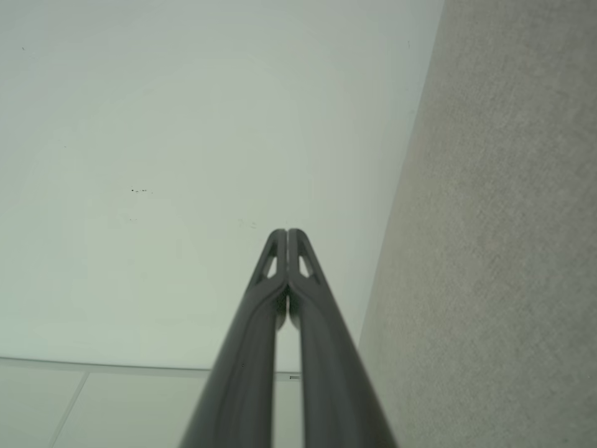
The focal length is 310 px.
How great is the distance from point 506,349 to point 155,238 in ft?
2.268

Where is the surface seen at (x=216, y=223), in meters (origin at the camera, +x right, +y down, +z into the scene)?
(-0.193, -0.002, 0.700)

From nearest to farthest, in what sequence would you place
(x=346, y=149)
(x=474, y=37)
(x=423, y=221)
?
1. (x=474, y=37)
2. (x=423, y=221)
3. (x=346, y=149)

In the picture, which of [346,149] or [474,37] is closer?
[474,37]

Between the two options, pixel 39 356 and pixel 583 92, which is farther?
pixel 39 356

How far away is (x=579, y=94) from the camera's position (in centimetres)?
14.6

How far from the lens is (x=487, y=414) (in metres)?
0.211

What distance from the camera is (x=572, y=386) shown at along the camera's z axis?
15.0cm

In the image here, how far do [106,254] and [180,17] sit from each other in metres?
0.548

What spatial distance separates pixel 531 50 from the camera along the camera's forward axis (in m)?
0.175

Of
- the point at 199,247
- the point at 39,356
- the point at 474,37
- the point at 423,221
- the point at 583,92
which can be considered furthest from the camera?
the point at 39,356

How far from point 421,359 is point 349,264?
1.531ft

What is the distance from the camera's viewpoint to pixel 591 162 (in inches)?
5.53

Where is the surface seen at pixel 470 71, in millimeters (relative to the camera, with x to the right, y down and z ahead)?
(135, -120, 239)

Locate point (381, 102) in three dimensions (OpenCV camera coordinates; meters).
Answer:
(0.148, -0.217, 0.543)

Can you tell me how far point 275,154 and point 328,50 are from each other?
0.679ft

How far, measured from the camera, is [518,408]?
183 mm

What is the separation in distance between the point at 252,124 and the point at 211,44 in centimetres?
14.7

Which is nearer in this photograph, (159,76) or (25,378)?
(159,76)

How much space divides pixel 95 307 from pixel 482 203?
92.8cm

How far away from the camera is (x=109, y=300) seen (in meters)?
0.780

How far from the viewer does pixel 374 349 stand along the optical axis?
49.3 centimetres

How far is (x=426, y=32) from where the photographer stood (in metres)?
0.478
